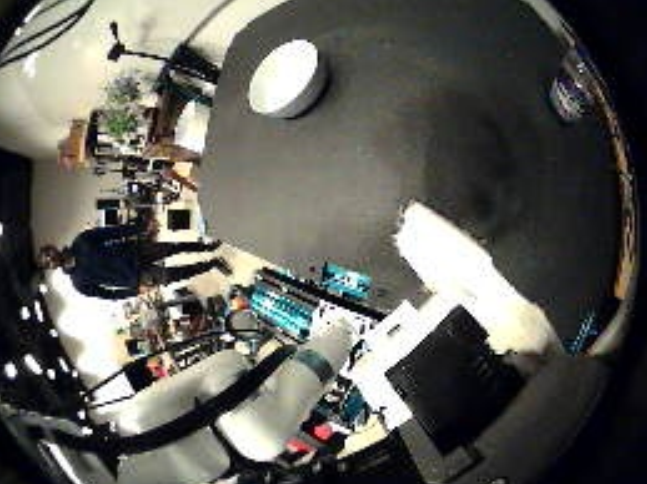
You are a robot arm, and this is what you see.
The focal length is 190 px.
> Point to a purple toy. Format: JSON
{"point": null}
